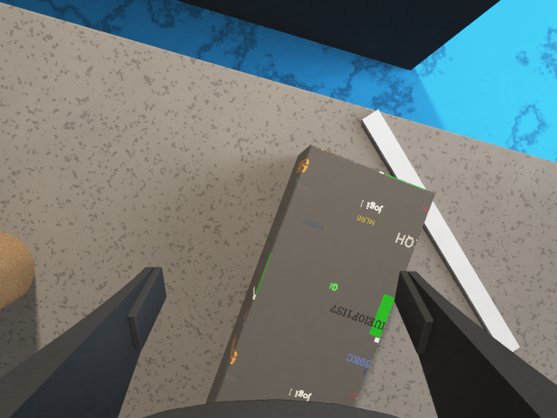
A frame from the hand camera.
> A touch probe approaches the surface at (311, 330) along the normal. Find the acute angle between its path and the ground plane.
90°.
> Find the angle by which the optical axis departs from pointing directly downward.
5°.
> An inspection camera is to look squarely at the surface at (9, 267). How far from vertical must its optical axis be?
85°.
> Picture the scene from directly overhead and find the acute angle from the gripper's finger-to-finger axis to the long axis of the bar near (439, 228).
57°.
